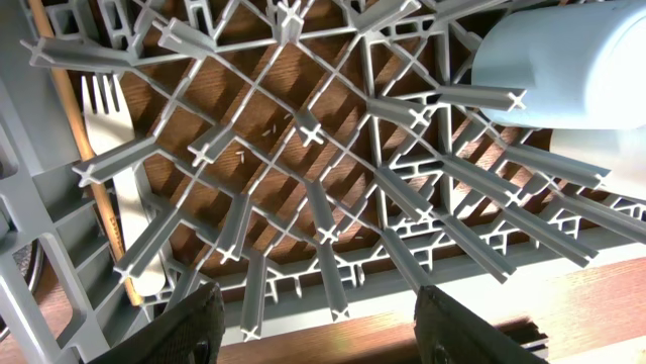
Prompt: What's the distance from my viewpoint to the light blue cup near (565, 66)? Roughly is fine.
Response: 6 inches

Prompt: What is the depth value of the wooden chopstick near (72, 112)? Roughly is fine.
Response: 8 inches

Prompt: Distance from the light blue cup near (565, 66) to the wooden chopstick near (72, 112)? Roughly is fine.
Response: 11 inches

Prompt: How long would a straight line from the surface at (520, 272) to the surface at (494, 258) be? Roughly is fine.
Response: 3 inches

